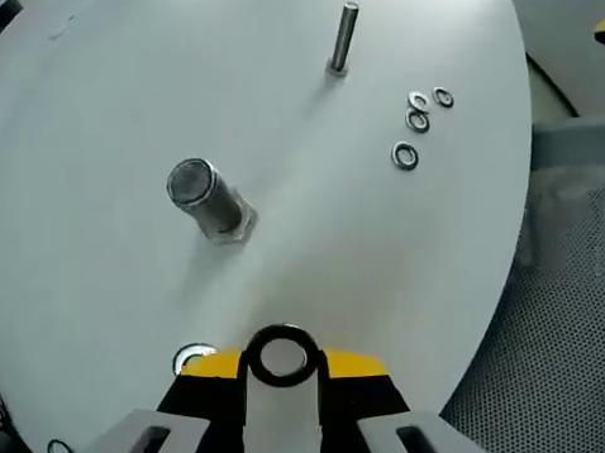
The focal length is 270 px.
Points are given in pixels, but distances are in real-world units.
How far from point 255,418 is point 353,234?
0.13 meters

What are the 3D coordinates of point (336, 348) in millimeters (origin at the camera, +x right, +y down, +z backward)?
(21, 72, -146)

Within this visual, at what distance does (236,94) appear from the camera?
168 millimetres

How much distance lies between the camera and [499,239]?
0.546 feet

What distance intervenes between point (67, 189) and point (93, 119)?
6.2 cm

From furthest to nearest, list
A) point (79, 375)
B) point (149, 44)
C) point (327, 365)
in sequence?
1. point (149, 44)
2. point (79, 375)
3. point (327, 365)

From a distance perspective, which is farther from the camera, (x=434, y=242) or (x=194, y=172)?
(x=434, y=242)

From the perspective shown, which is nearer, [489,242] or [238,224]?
[238,224]

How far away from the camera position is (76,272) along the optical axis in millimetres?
139

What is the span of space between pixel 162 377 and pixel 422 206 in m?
0.20

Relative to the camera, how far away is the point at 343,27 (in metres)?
0.13

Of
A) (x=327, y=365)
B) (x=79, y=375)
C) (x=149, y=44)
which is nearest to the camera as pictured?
(x=327, y=365)

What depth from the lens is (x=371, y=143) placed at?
168 mm

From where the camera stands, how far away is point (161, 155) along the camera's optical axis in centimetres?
15.7

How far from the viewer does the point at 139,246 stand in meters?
0.15

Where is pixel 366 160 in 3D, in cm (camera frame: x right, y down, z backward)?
(4.2, -4.3, -16.6)

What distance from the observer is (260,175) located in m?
0.16

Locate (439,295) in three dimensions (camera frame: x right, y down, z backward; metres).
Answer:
(0.091, 0.044, -0.156)

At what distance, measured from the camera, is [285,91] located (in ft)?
0.56

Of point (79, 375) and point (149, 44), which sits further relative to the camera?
point (149, 44)

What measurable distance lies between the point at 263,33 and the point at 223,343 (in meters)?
0.23

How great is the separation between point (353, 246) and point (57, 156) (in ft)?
0.82

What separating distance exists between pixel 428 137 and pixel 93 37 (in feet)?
1.19
